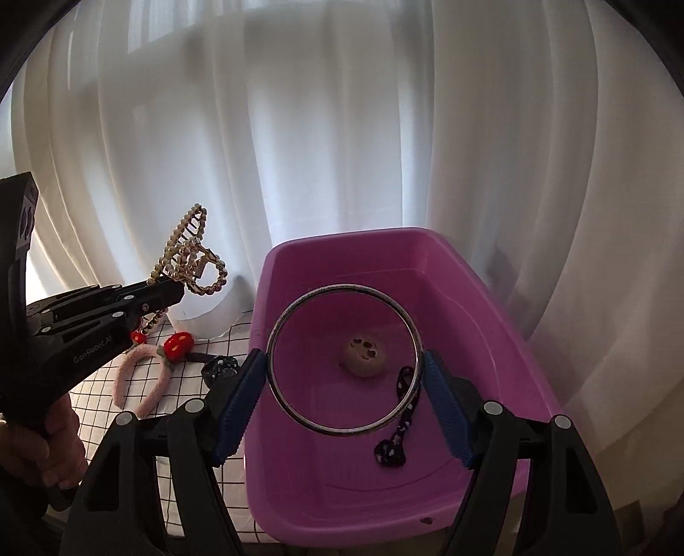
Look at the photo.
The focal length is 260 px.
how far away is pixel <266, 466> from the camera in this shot 6.0 in
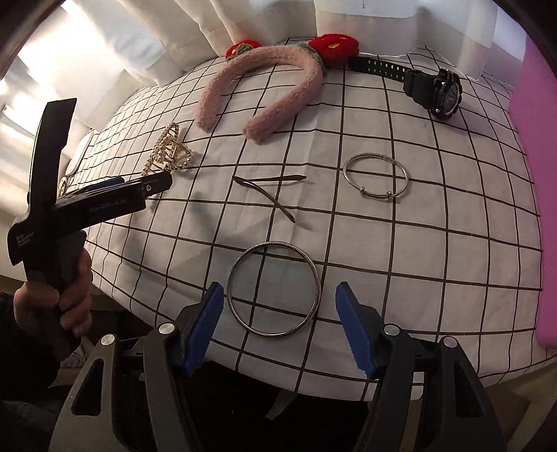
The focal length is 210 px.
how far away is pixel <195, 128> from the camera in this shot 9.1 in
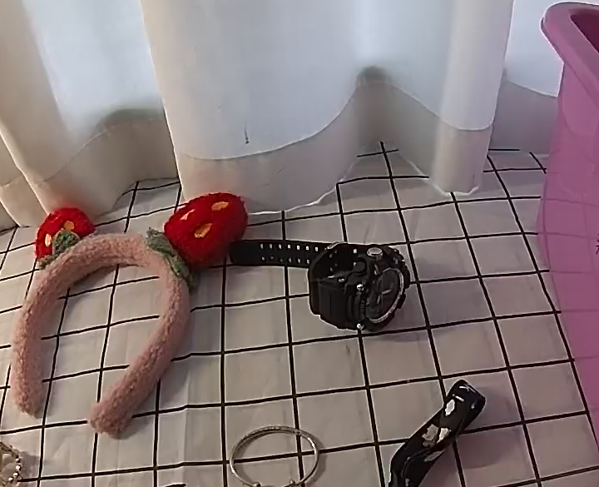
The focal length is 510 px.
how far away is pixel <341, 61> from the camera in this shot 14.8 in
